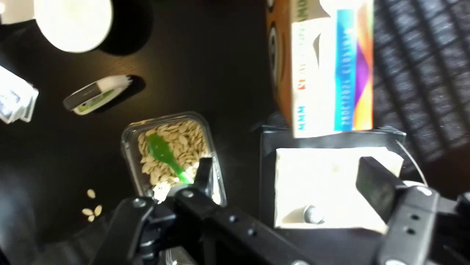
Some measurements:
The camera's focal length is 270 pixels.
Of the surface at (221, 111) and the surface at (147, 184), the surface at (147, 184) is higher.
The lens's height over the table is 45 centimetres.
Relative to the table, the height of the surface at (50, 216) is 0 centimetres.
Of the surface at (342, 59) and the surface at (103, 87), the surface at (103, 87) is lower.
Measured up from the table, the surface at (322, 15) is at 28 centimetres.
